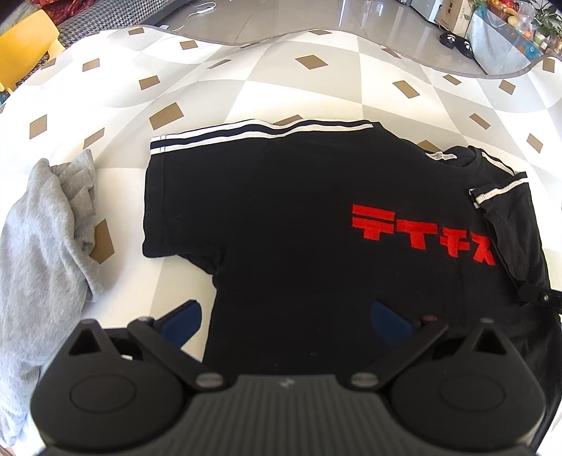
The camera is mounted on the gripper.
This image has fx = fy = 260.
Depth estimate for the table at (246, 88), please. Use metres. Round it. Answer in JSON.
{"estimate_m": 0.32}
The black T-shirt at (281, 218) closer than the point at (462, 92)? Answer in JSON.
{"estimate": true}
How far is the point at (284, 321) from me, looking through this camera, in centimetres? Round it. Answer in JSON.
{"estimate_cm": 19}
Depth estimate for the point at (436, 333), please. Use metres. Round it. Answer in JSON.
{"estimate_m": 0.08}
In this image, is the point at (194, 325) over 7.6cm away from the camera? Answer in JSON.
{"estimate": true}
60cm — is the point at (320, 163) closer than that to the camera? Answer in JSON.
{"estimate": true}
